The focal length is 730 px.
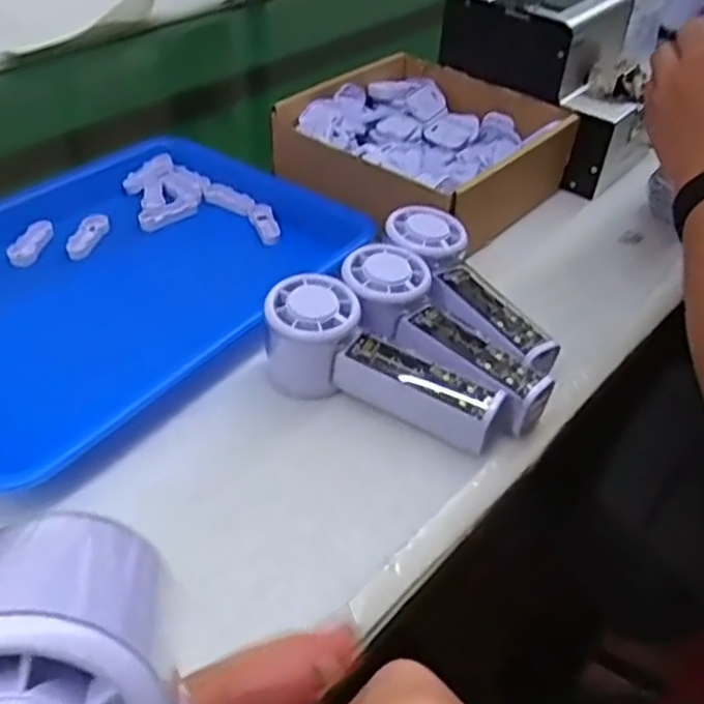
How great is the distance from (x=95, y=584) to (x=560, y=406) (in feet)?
1.17

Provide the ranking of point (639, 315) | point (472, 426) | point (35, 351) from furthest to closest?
point (639, 315) > point (35, 351) > point (472, 426)

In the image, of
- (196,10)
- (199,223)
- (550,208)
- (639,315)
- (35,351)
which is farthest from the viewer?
(196,10)

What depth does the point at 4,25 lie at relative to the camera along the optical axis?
0.89m

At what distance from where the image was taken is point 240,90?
116.5 cm

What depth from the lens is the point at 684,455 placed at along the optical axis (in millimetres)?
542

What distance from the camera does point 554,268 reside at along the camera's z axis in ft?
2.05

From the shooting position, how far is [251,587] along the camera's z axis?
0.37 m

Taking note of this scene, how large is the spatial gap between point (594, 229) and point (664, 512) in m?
0.25

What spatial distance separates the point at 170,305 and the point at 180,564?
0.21 m

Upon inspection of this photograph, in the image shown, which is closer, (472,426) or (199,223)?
(472,426)

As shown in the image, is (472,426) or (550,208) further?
(550,208)

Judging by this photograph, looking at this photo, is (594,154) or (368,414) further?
(594,154)

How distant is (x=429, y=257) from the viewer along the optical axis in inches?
19.33

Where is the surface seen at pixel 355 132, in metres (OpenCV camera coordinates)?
(0.003, -0.191, 0.631)

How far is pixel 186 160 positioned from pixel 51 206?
0.13 metres

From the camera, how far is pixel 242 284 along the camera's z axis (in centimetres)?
54.1

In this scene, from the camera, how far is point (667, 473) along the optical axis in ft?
1.83

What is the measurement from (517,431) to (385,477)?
84 mm

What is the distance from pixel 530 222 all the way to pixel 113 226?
1.193 feet

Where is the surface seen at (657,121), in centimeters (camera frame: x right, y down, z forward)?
(22.8, -17.2, 54.3)

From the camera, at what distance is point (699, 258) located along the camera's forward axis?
431 millimetres

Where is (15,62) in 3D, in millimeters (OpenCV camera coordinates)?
(-396, -340, 855)
